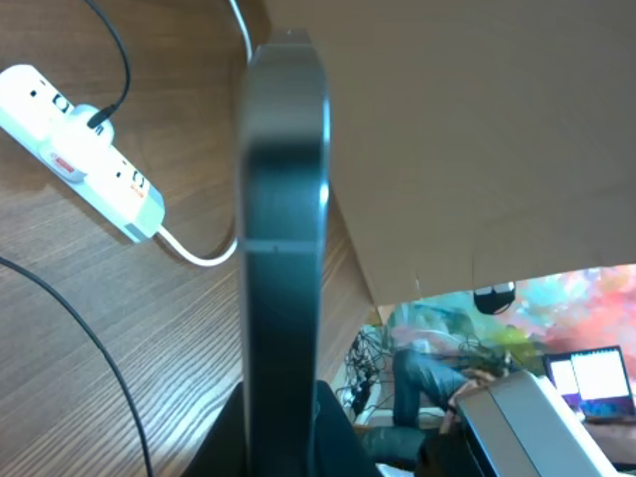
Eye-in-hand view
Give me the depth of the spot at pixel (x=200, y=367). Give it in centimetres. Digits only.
54.5
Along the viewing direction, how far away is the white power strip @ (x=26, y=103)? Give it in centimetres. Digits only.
39.3
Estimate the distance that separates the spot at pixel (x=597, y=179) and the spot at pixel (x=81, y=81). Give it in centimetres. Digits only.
76.9
